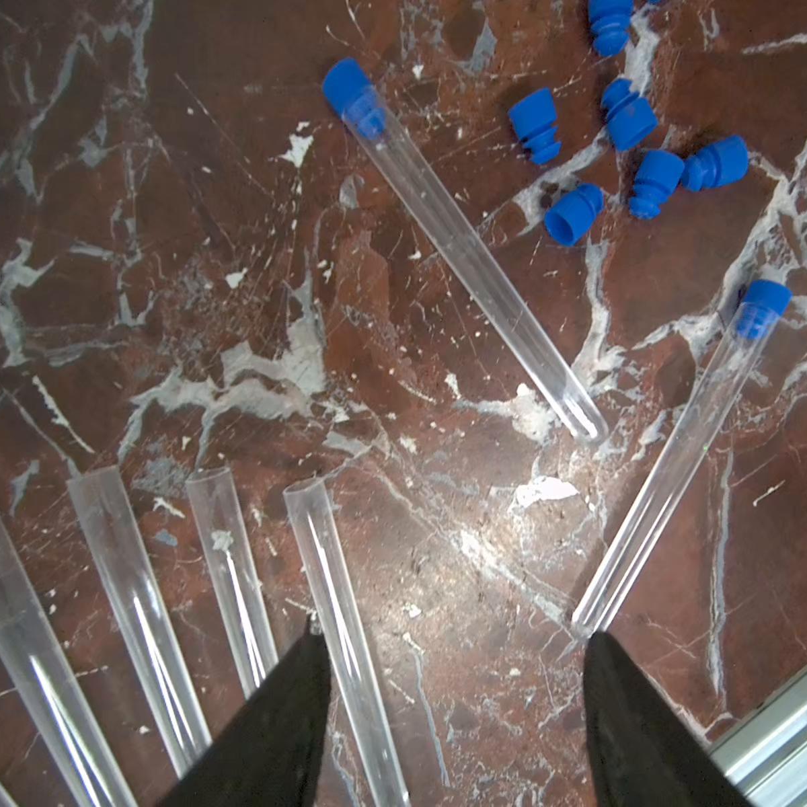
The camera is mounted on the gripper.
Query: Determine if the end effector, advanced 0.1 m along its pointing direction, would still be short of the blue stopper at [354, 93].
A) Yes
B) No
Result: A
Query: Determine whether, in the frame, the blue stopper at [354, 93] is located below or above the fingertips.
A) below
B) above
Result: B
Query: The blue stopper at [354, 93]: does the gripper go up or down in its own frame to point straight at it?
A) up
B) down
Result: A
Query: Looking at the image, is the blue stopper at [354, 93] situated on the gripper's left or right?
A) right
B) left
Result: B
